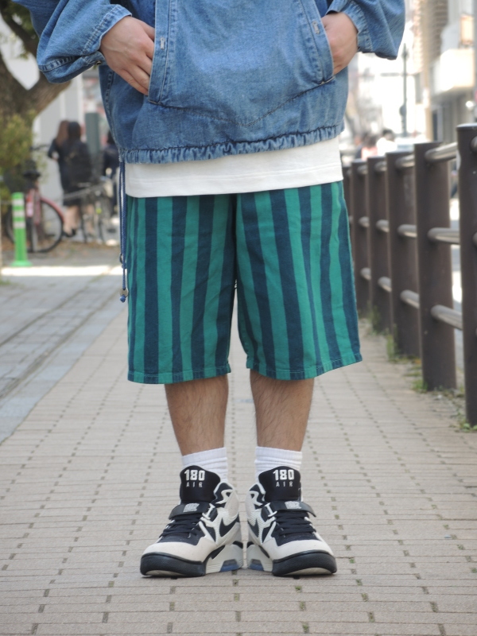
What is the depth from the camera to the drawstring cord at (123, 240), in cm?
622.0
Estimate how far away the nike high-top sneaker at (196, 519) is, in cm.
640.0
